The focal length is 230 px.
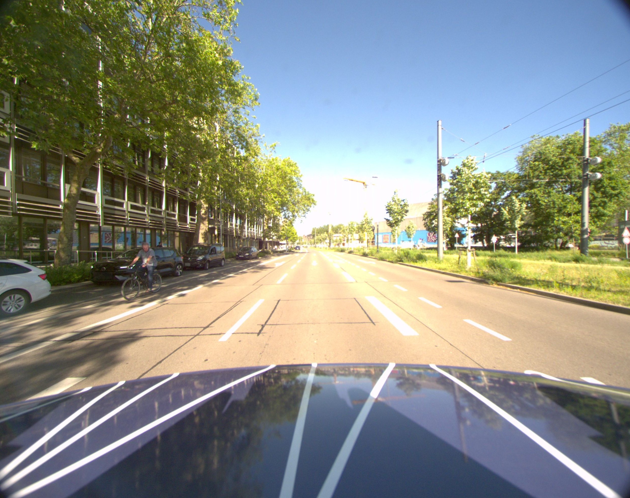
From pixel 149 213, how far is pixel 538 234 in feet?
170

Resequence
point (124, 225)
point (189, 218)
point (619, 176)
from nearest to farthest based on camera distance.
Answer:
point (124, 225) < point (189, 218) < point (619, 176)

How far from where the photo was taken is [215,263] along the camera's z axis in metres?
16.8

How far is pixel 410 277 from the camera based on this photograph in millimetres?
11038

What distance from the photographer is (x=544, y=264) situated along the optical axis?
13320 millimetres

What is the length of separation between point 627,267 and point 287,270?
1856 cm

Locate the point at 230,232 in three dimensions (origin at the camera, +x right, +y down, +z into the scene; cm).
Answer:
(-1379, -267, 3739)

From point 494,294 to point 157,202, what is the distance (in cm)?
3351

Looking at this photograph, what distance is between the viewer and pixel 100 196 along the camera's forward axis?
17.2 meters

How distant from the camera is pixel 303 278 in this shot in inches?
448

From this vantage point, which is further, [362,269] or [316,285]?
[362,269]

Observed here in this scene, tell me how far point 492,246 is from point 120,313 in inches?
2332

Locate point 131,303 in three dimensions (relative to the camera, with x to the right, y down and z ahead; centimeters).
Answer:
(-574, 170, 721)

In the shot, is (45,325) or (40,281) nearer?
(45,325)

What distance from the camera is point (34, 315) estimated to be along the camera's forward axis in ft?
20.5

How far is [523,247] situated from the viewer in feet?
141

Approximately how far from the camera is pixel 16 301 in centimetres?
574

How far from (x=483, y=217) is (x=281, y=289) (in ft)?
166

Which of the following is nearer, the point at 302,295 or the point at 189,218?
the point at 302,295

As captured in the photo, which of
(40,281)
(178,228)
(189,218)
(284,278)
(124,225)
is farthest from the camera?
(189,218)

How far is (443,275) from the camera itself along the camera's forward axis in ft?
35.4

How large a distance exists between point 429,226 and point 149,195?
5653 centimetres

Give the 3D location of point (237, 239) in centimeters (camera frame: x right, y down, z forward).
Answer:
(-1445, -180, 4265)
